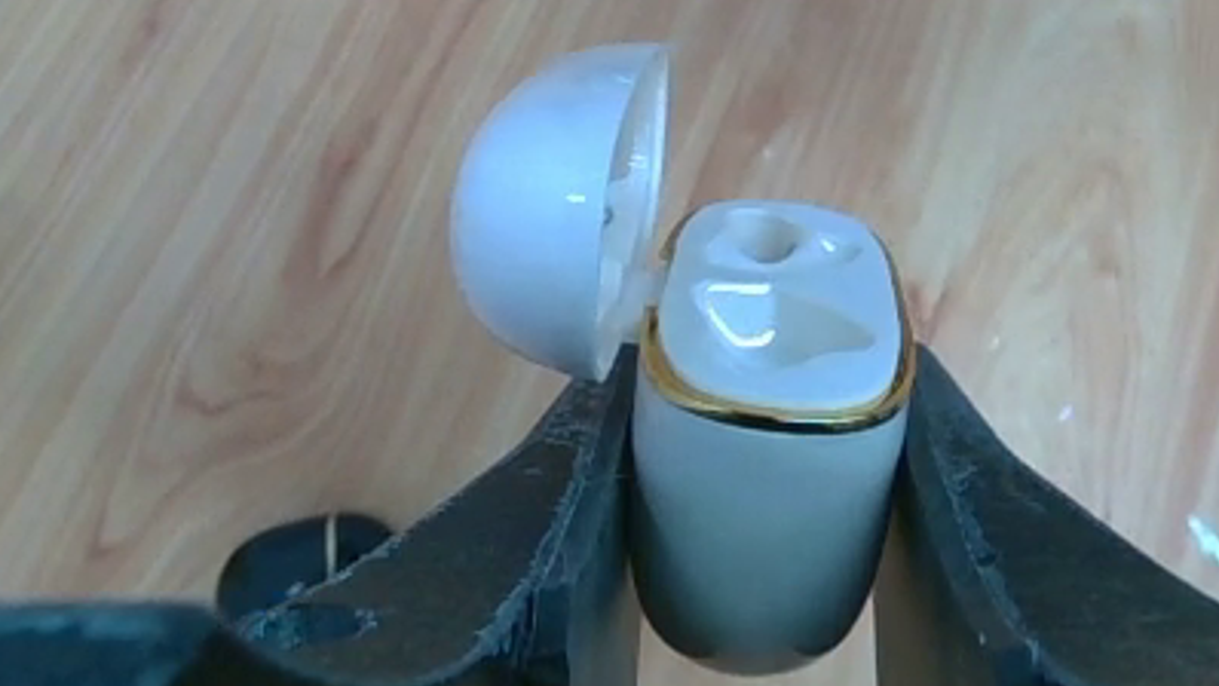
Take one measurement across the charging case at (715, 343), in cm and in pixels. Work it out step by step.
Real size ≈ 5.7 cm
Edges: (553, 61), (865, 603)
Apparent size = √((865 − 553)² + (603 − 61)²) = 625 px
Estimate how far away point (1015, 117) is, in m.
0.378
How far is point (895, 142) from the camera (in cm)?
37.3
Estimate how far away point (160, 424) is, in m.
0.333
